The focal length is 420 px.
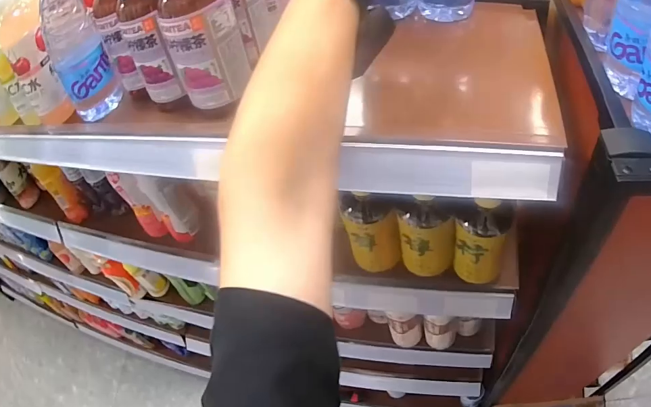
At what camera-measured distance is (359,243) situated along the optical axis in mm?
508

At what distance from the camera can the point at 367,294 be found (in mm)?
558

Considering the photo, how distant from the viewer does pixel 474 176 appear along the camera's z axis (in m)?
0.314

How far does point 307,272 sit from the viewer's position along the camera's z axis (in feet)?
0.780

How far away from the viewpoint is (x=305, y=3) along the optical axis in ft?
0.865

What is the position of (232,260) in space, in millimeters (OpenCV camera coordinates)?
(-54, 33, 236)

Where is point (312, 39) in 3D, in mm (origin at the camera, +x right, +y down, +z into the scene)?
(-11, -104, 253)

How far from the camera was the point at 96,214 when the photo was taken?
0.792 metres

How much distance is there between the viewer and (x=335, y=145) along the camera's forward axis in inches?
10.70

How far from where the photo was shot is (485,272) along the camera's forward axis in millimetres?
480

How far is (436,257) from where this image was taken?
0.491m

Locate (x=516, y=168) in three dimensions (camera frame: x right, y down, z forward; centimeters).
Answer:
(14.9, -2.6, 30.1)
